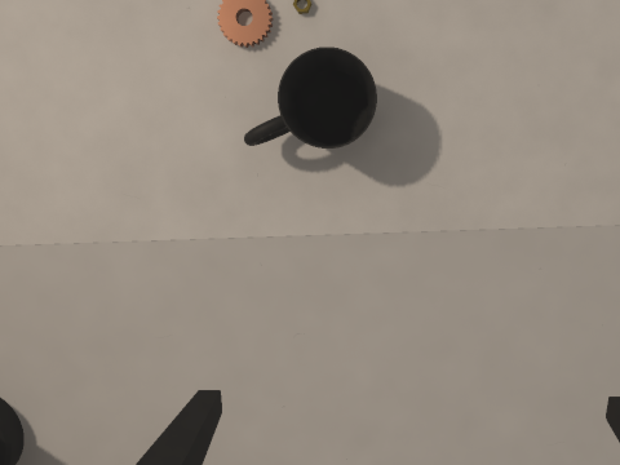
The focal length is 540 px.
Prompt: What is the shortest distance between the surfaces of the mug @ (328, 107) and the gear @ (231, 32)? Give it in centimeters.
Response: ~4.5 cm

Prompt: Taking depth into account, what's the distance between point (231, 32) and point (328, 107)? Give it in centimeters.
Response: ~9.7 cm

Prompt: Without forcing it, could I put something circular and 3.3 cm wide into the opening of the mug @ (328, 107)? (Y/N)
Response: Y

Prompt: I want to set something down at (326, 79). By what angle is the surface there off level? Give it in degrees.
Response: ~1 deg

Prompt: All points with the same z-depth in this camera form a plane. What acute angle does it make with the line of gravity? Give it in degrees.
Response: ~81 deg

